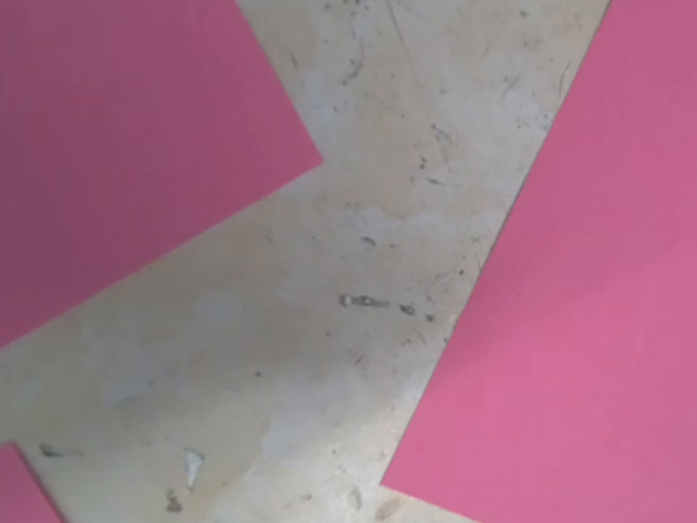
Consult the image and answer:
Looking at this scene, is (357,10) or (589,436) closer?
(357,10)

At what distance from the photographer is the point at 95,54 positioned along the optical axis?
12.3cm

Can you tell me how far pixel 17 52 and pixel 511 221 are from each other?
9.6 centimetres

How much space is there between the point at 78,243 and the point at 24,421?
0.116 feet

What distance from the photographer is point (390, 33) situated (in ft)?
0.408

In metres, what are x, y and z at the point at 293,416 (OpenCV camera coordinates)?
(-0.011, 0.032, 0.139)

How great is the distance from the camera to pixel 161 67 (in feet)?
0.407

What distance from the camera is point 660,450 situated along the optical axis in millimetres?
146

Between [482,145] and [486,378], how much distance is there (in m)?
0.050

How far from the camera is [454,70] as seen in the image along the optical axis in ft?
0.414

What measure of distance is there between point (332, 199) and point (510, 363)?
0.176 feet

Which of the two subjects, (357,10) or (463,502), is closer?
(357,10)

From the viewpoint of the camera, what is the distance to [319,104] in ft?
0.415

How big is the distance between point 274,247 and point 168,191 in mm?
22

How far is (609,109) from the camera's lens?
129 mm

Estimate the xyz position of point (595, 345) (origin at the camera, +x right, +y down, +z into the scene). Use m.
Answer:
(0.060, 0.019, 0.139)

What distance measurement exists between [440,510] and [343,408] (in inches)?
1.36

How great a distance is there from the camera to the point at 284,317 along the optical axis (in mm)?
135

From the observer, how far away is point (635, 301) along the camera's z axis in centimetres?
13.8

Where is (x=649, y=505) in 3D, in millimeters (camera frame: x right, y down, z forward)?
(79, 60, 149)
